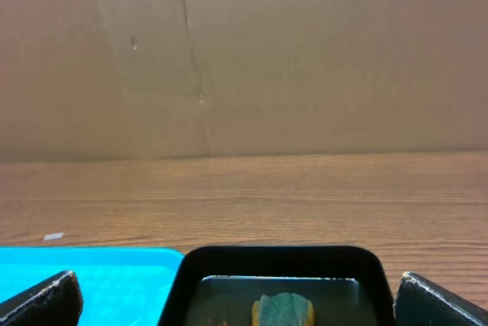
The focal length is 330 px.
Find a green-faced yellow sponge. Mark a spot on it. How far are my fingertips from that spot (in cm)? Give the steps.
Where the fingertips would meet: at (235, 289), depth ≈ 9.5 cm
Green-faced yellow sponge: at (283, 312), depth ≈ 27.5 cm
Ahead = object depth − fingertip depth = 27.5 − 9.5 = 18.0 cm
Right of the fingertips ≈ 4.0 cm
Down from the fingertips ≈ 8.6 cm
Distance = √(ahead² + right² + down²) = √(18.0² + 4.0² + 8.6²) = 20.3 cm
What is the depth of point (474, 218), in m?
0.404
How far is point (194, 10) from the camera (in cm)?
54.0
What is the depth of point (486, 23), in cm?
49.1
